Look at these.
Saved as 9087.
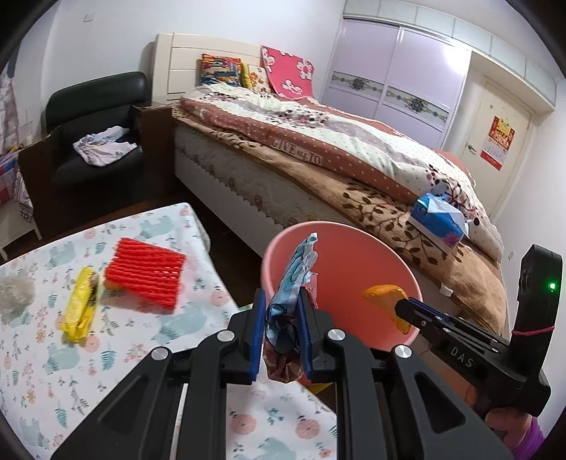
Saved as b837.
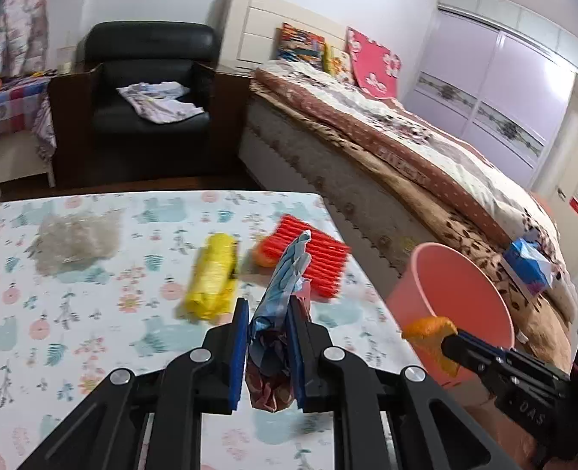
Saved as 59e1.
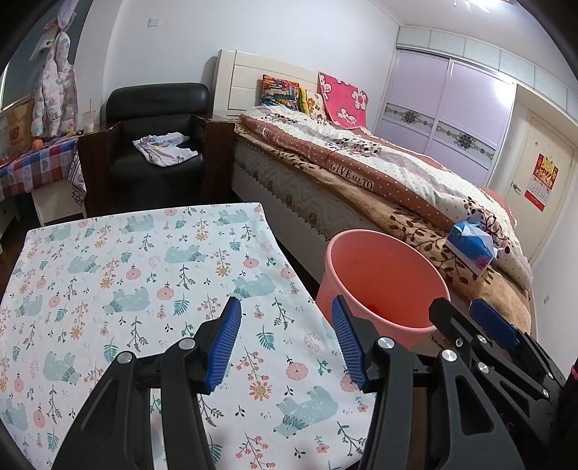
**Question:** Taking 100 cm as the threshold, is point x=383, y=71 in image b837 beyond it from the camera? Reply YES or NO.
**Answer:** YES

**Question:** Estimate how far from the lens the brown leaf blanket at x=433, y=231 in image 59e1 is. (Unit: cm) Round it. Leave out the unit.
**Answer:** 53

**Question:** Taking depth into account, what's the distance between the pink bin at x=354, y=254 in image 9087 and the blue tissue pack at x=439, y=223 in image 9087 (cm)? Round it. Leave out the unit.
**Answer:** 23

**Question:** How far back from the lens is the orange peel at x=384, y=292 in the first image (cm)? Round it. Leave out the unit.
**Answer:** 18

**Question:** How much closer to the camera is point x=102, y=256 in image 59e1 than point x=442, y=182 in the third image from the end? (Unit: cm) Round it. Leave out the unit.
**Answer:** 19

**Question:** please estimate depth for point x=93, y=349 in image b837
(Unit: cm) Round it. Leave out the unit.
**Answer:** 16

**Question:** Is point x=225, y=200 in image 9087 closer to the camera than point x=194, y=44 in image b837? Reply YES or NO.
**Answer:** YES

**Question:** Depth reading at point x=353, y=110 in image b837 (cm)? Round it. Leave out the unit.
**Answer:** 91

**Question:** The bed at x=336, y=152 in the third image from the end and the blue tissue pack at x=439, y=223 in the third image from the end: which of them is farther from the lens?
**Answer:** bed

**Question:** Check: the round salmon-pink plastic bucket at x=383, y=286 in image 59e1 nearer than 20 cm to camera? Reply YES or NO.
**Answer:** NO

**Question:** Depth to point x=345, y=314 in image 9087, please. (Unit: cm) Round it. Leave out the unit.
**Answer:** 41

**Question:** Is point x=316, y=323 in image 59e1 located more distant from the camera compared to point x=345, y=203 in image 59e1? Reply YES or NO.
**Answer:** NO

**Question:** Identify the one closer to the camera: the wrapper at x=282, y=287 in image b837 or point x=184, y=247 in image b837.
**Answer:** wrapper at x=282, y=287 in image b837

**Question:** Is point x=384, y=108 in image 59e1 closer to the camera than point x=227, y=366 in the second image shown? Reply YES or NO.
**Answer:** NO

